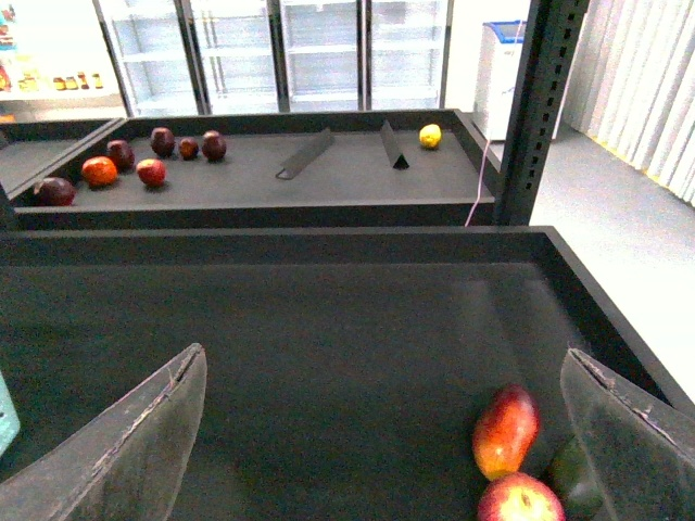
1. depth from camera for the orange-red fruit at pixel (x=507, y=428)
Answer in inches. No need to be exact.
19 inches.
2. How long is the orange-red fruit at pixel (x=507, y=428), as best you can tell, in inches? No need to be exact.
Best guess, 4 inches.
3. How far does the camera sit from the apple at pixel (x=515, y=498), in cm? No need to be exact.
It's about 40 centimetres away.
